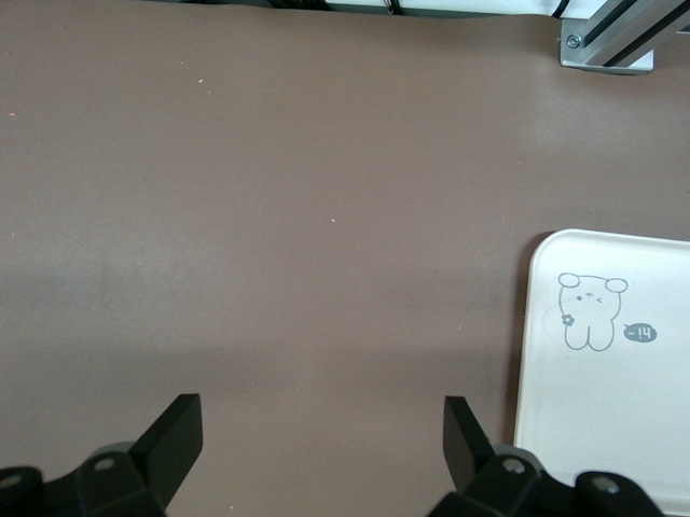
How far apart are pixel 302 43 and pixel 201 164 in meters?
0.13

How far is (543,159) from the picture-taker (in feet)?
1.16

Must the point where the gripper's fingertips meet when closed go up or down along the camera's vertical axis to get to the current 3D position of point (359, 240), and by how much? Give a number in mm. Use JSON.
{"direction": "up", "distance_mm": 81}

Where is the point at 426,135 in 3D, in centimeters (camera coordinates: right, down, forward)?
(6.6, -10.8, 35.2)

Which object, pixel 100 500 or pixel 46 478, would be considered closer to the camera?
pixel 100 500

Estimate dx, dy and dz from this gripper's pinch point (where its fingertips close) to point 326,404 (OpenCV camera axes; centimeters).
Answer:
(-0.8, 5.2, 17.4)

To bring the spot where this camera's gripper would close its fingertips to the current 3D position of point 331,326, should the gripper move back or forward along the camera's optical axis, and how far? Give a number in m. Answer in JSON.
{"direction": "forward", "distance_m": 0.177}

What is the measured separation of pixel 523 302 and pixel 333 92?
0.779 feet

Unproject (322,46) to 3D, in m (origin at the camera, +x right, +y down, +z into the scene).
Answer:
(-0.022, -0.184, 0.352)

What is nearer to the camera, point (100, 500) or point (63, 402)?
point (100, 500)

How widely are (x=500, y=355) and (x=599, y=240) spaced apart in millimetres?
128

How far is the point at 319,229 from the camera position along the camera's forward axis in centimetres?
34.5

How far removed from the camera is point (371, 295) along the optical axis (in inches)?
13.54

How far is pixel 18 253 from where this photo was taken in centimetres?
33.5

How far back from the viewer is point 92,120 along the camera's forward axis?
0.34 m

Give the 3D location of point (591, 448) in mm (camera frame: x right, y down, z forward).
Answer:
(200, 153, 340)

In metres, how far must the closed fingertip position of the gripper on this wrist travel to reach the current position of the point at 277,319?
0.18

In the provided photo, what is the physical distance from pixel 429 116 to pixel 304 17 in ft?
0.45

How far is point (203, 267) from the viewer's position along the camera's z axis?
0.34 meters

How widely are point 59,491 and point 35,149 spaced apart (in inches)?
13.29

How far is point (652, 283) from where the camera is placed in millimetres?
348

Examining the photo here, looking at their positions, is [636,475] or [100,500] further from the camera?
[636,475]

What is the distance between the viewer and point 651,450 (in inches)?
13.45

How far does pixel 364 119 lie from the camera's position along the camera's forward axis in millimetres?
351

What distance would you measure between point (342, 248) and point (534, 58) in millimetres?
234
